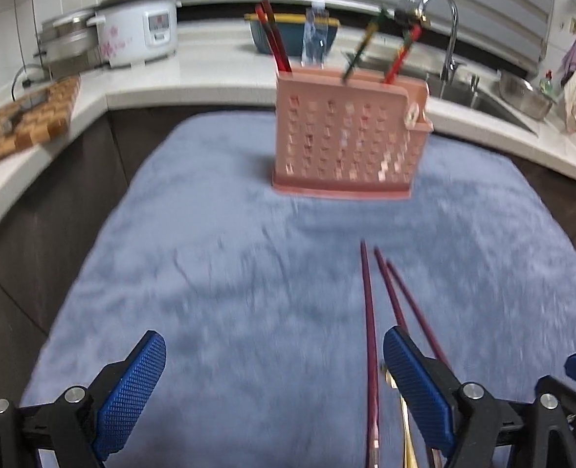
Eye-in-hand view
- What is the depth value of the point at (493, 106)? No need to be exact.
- about 796 mm
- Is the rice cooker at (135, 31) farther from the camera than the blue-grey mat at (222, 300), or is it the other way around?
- the rice cooker
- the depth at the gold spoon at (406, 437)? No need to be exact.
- about 168 mm
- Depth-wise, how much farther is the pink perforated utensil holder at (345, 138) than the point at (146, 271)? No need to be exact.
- about 51 mm
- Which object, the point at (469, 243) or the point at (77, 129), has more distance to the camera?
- the point at (77, 129)
